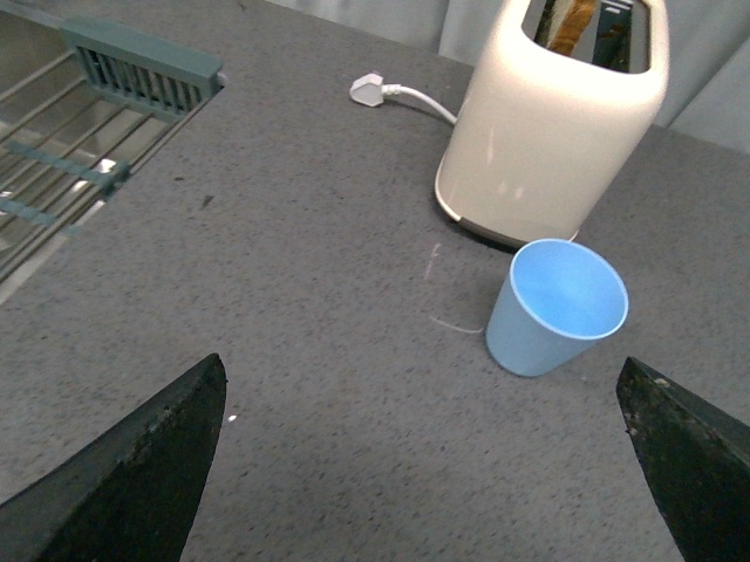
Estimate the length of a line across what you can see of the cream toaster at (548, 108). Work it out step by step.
Real span ≈ 12.4 cm
Edges: (472, 80), (637, 142)
Span in the image = √((637 - 472)² + (142 - 80)²) = 176 px
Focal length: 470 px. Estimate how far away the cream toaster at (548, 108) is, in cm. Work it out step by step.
Distance = focal length × real span / span in the image = 470 × 12.4 / 176 = 33.1 cm
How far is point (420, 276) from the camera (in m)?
0.39
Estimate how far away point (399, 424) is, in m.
0.32
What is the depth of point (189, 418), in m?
0.08
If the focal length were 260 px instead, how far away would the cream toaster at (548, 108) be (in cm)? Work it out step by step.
Distance = focal length × real span / span in the image = 260 × 12.4 / 176 = 18.3 cm
